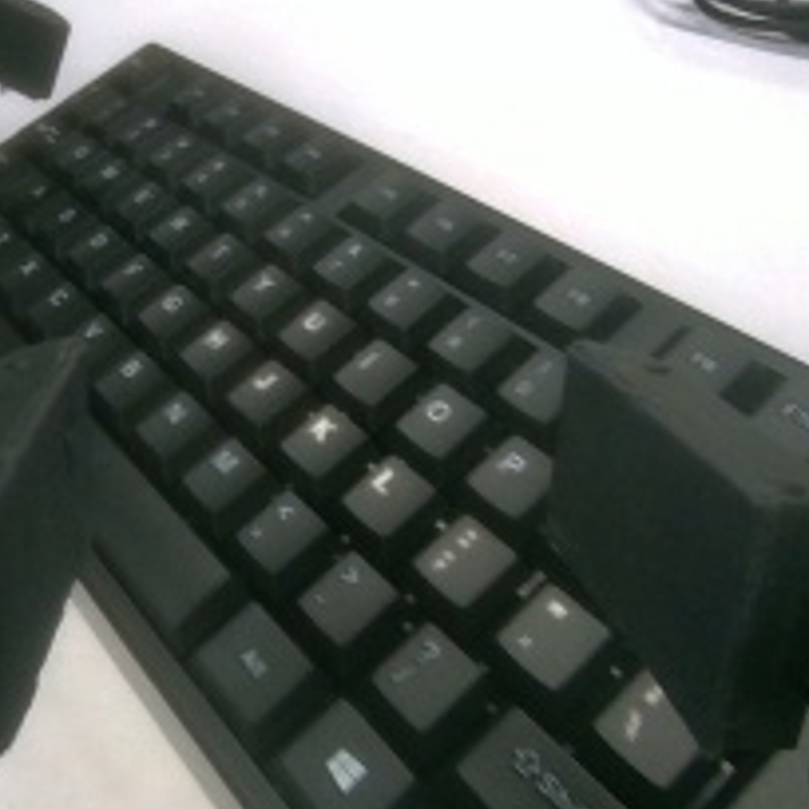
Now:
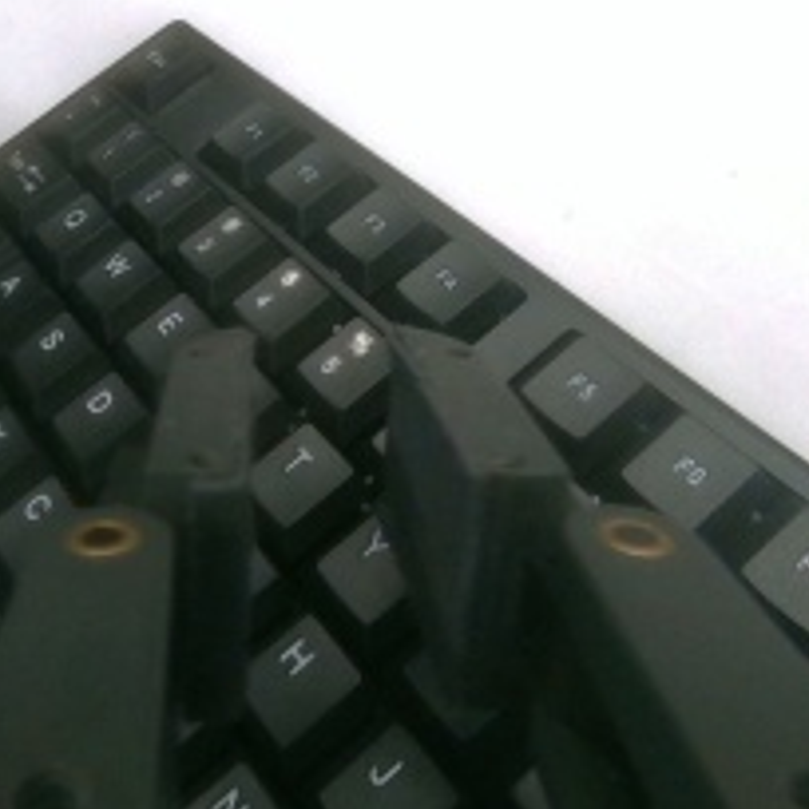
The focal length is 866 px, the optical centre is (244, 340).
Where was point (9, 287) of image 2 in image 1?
[38, 192]
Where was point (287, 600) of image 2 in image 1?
[212, 318]
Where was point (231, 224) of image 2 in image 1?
[183, 143]
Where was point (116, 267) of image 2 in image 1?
[109, 174]
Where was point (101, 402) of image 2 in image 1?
[99, 242]
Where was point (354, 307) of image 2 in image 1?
[259, 178]
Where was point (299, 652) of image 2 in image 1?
[217, 337]
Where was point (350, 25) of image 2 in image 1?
[272, 48]
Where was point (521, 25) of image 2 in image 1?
[385, 39]
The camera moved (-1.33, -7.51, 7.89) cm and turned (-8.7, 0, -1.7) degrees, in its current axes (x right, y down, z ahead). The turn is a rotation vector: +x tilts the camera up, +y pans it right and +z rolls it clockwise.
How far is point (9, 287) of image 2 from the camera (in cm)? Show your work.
In image 1: (38, 192)
Lens distortion: small
Without the rotation = (38, 192) rotated by (8.7, 0, 1.7) degrees = (37, 46)
Parallax in y = 46 - 287 = -241 px
Pixels from centre = 46 - 340 = -294 px
Depth = (focal length · move down - pixels from centre · move ahead) / parallax = (866 · (-7.51) - (-294) · 7.89) / (-241) = (-6503.66 - (-2319.66)) / (-241) = -4184 / (-241) = 17.4 cm
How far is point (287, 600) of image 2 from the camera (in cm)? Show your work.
In image 1: (212, 318)
Lens distortion: small
Without the rotation = (212, 318) rotated by (8.7, 0, 1.7) degrees = (214, 184)
Parallax in y = 184 - 600 = -416 px
Pixels from centre = 184 - 340 = -156 px
Depth = (focal length · move down - pixels from centre · move ahead) / parallax = (866 · (-7.51) - (-156) · 7.89) / (-416) = (-6503.66 - (-1230.84)) / (-416) = -5272.82 / (-416) = 12.7 cm
